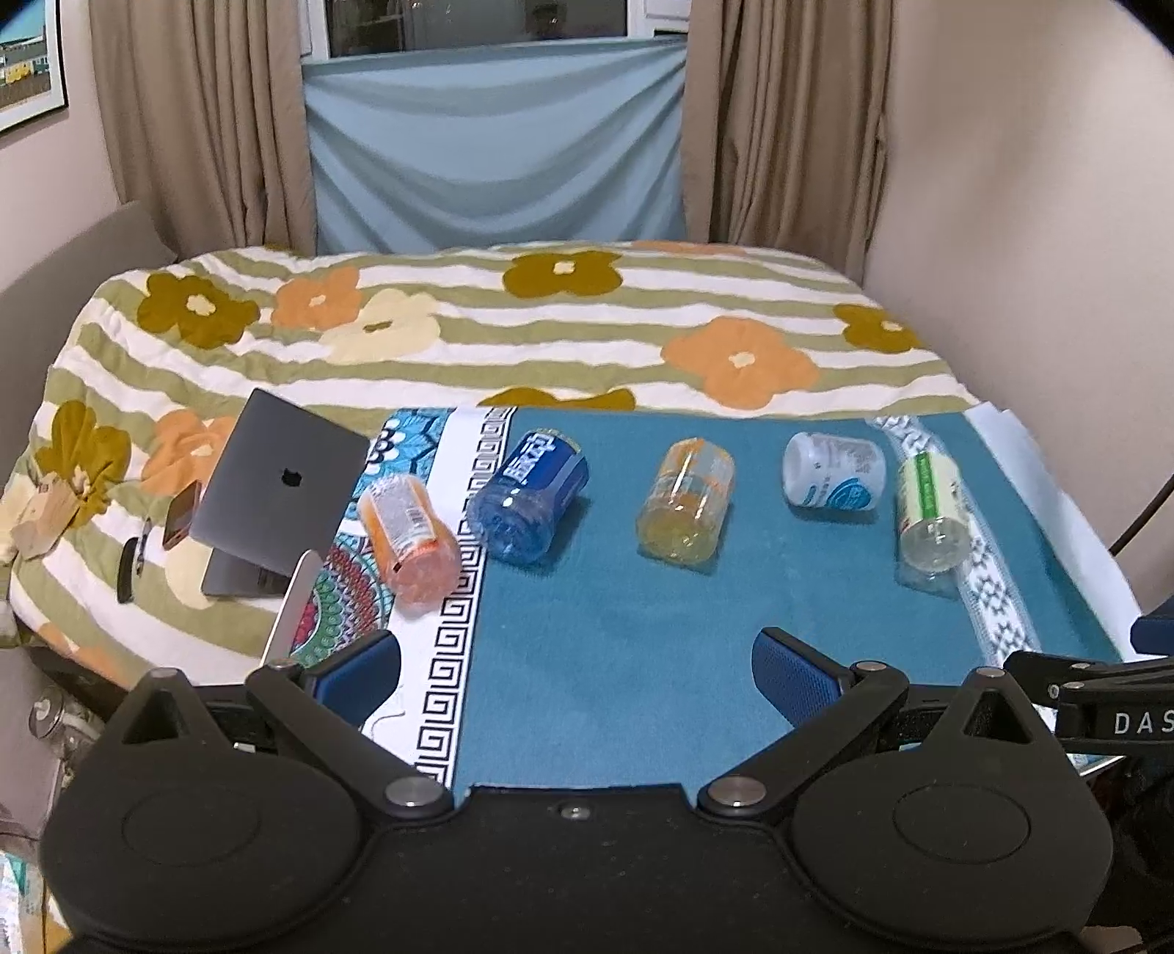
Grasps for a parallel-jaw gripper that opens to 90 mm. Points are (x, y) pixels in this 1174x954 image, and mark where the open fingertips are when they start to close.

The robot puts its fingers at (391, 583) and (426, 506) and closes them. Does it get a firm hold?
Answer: No

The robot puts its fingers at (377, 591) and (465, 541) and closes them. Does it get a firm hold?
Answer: Yes

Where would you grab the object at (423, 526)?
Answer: [[364, 562], [454, 523]]

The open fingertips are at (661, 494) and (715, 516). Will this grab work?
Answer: No

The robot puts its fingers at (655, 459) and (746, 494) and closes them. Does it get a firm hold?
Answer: Yes

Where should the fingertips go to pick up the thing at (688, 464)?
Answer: [[641, 489], [738, 519]]

